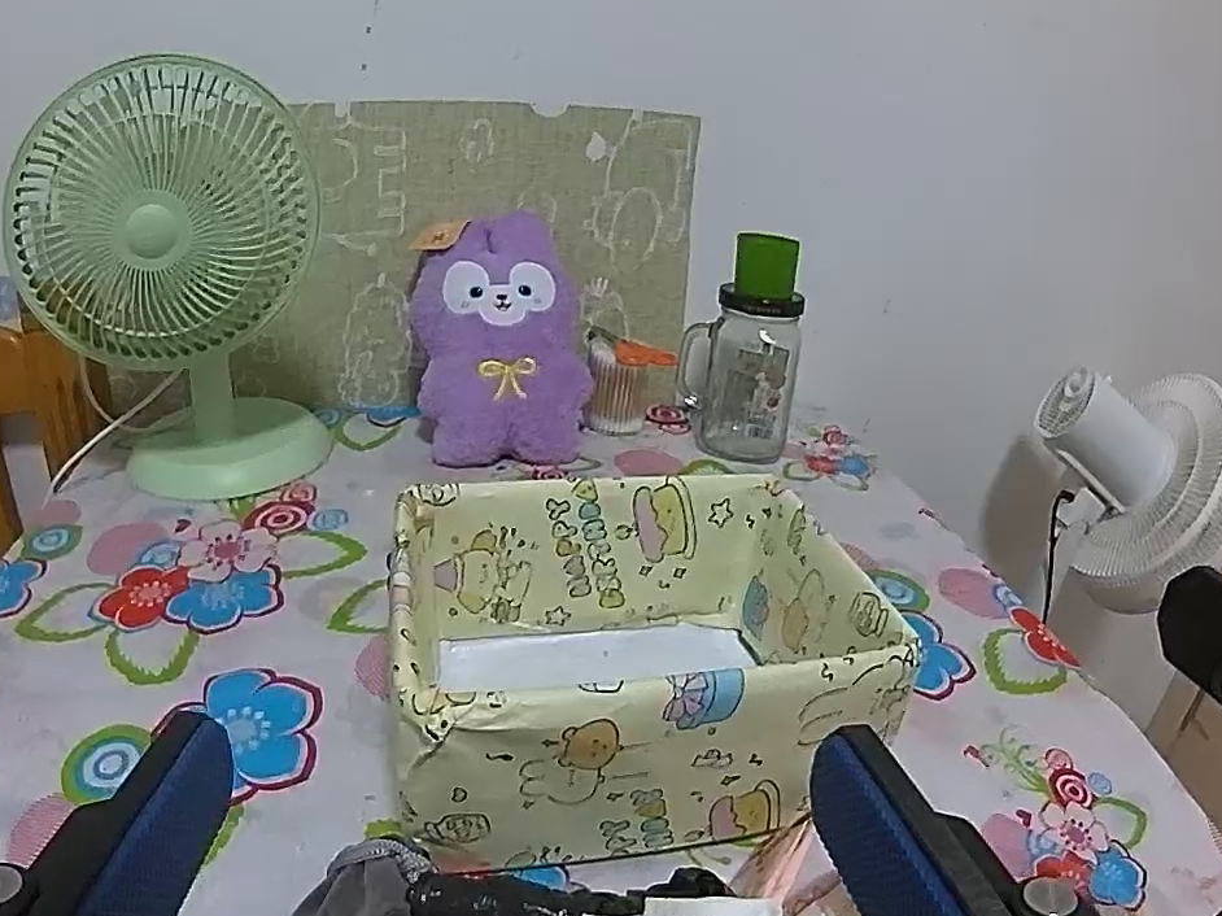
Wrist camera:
Supposing the image were spun a quarter turn twice, would the green desk fan @ (158,196) lie to the right or left of the green lid @ (764,266)?
Answer:
Right.
Should I advise someone starting from the green lid @ (764,266) to search to the right in the image for the purple plush @ (491,308)?
Answer:
No.
If the green desk fan @ (158,196) were moved slightly rightward in the frame, would it get farther from the purple plush @ (491,308) in the image?
Answer:
No.
